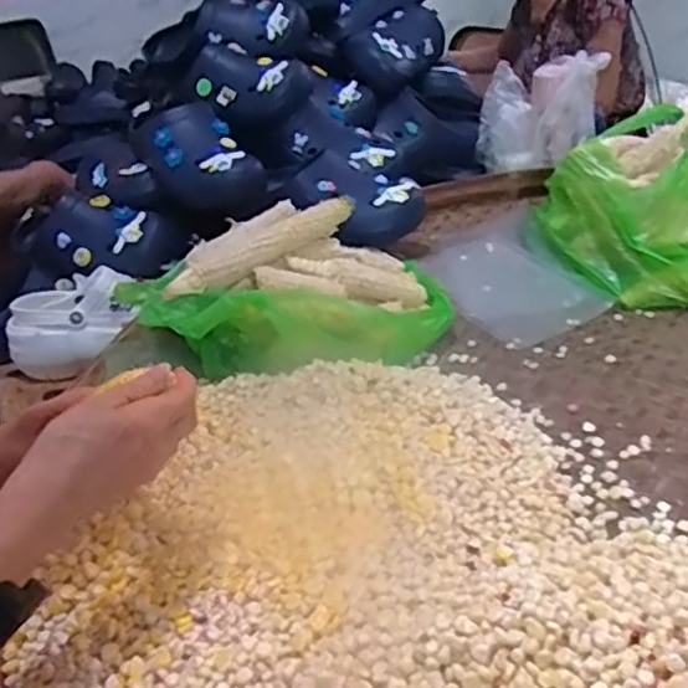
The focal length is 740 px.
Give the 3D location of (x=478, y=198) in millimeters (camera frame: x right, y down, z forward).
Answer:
(211, -228, 1151)

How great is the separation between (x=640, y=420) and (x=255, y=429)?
353 millimetres

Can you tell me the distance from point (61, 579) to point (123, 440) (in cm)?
16.3

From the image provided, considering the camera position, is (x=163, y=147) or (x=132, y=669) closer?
(x=132, y=669)

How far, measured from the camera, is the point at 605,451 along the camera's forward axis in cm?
63.1

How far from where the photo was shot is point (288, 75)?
41.16 inches

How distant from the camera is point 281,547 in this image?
0.55 meters

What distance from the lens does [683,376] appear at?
0.73m

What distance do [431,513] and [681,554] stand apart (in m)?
0.17

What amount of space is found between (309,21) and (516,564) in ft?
3.09

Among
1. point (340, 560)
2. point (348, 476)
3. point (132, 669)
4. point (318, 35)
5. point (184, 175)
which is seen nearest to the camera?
point (132, 669)

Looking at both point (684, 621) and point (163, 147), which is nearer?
point (684, 621)

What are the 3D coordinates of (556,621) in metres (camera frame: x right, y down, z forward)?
(0.125, 0.162, 0.430)

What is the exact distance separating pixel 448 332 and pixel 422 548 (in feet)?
1.29

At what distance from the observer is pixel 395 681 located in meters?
0.42

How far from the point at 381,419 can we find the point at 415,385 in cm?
5.0

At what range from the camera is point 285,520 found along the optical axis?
0.58 m

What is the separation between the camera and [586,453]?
63.1cm

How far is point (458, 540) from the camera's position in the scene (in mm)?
544

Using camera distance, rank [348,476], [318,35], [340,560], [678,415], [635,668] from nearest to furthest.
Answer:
[635,668], [340,560], [348,476], [678,415], [318,35]

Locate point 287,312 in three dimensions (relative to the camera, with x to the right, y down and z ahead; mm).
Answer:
(-60, -33, 776)

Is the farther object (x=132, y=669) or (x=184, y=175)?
(x=184, y=175)

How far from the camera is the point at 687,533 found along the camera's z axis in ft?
1.77
